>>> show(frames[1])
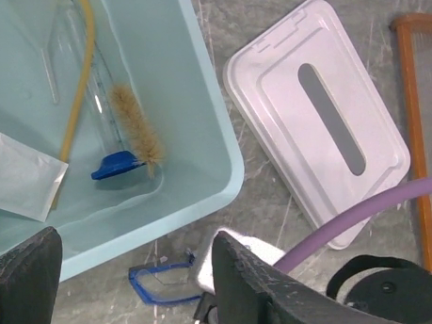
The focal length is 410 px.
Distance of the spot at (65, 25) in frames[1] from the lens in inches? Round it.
15
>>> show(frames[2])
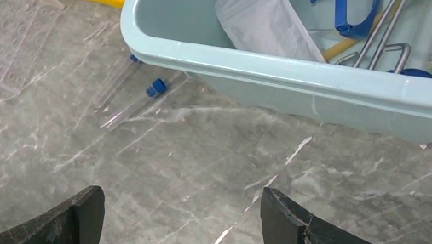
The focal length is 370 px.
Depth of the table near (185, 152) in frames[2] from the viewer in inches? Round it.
14
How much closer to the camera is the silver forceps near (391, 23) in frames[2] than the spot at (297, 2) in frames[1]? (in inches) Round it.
12
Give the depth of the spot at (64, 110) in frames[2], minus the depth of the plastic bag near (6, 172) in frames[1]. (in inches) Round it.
4
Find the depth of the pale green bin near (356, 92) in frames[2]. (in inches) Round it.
6
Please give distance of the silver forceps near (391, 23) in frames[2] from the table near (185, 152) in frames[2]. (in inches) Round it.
8
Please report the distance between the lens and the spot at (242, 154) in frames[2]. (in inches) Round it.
13
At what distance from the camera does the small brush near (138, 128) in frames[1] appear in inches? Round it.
14
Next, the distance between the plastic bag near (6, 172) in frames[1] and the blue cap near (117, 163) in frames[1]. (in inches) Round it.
4
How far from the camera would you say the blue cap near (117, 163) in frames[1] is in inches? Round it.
14
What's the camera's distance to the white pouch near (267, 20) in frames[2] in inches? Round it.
12
